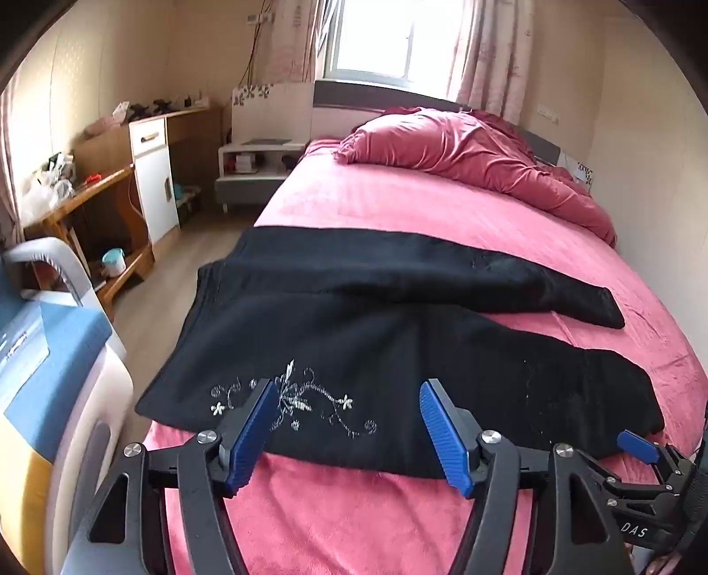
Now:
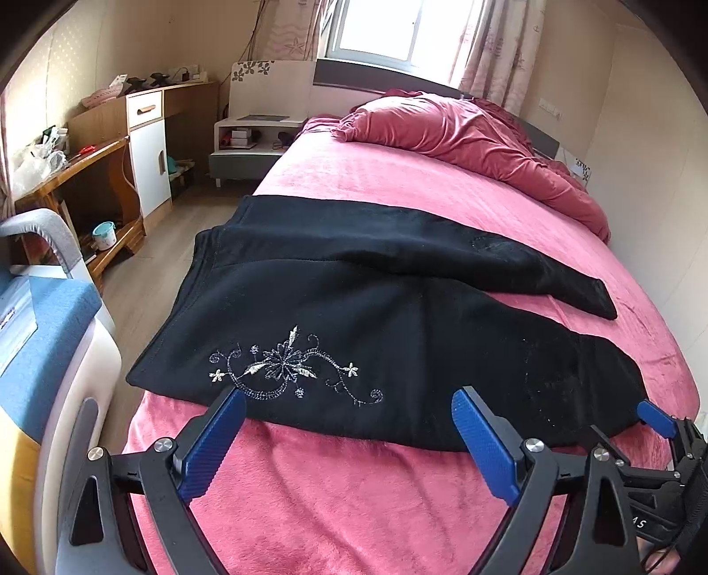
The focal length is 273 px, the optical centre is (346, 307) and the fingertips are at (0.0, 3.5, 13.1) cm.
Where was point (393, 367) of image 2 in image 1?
[388, 398]
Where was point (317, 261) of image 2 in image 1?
[313, 294]
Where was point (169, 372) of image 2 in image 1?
[174, 404]
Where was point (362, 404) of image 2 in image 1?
[355, 436]
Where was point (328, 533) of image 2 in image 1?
[321, 556]
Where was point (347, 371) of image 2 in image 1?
[342, 403]
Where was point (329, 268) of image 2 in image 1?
[326, 301]
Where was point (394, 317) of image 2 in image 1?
[391, 347]
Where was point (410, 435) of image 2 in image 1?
[404, 464]
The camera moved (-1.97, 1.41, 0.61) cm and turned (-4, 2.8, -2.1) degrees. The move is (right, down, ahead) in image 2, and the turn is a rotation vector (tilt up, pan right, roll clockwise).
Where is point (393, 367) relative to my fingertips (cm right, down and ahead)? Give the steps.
In image 1: (388, 398)
Lens distortion: small
With the camera's turn undone = (388, 398) rotated by (4, -2.8, 2.1) degrees = (371, 378)
Parallax in x = 371 − 393 = -22 px
Pixels from centre = 371 − 346 = 25 px
Depth = (focal length × move right − pixels from centre × move ahead) ÷ parallax = (273 × (-1.97) − 25 × 0.61) ÷ (-22) = (-537.81 − 15.25) ÷ (-22) = -553.06 ÷ (-22) = 25.1 cm
Right of the camera ≈ 4.4 cm
Down from the camera ≈ 5.7 cm
From the fingertips = (right, down, depth) − fingertips = (4.4, 5.7, 25.1) − (0.0, 3.5, 13.1) = (4.4, 2.2, 12.0) cm
Is that point where the fingertips would close? no
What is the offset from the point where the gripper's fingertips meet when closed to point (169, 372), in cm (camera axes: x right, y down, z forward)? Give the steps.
In image 1: (174, 404)
Lens distortion: too large to triangulate
Estimated depth ≈ 21.6 cm
Right of the camera ≈ -16.9 cm
Down from the camera ≈ 6.2 cm
From the fingertips = (right, down, depth) − fingertips = (-16.9, 6.2, 21.6) − (0.0, 3.5, 13.1) = (-16.9, 2.7, 8.5) cm
Is that point where the fingertips would close? no
